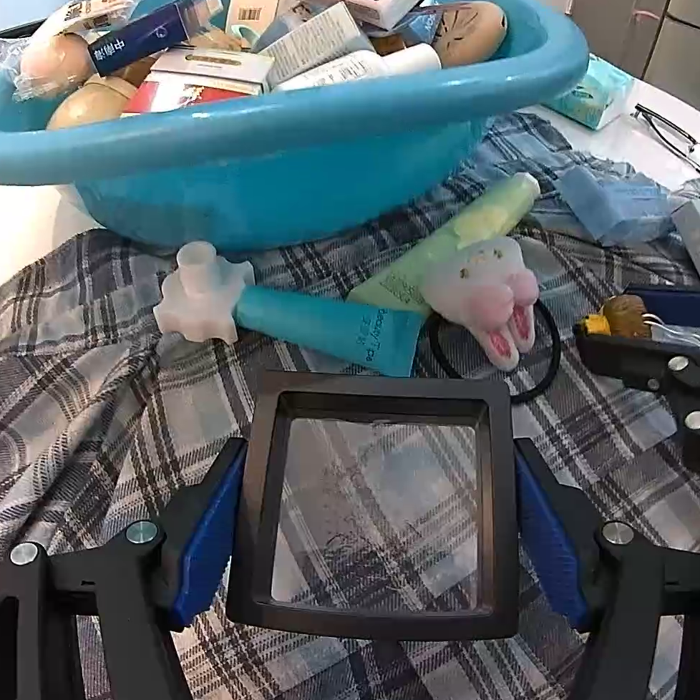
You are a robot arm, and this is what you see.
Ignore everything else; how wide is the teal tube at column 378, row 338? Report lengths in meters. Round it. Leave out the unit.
0.02

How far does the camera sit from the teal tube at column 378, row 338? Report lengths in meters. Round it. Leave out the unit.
0.16

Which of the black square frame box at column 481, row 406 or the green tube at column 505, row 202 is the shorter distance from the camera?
black square frame box

